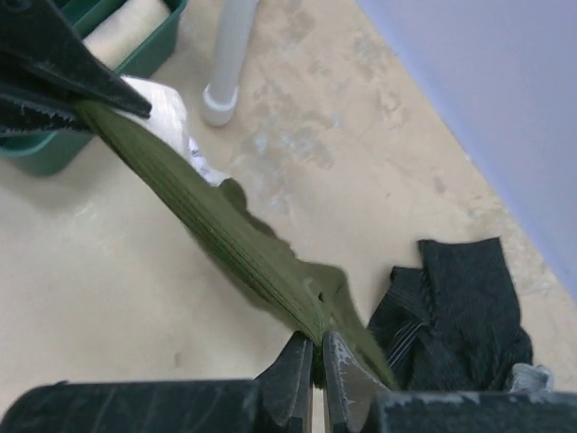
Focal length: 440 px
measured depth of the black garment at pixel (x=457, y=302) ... 510 mm
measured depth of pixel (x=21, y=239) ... 432 mm
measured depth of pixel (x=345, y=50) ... 579 mm
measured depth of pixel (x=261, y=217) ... 494 mm
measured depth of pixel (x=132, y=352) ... 430 mm
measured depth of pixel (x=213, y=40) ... 533 mm
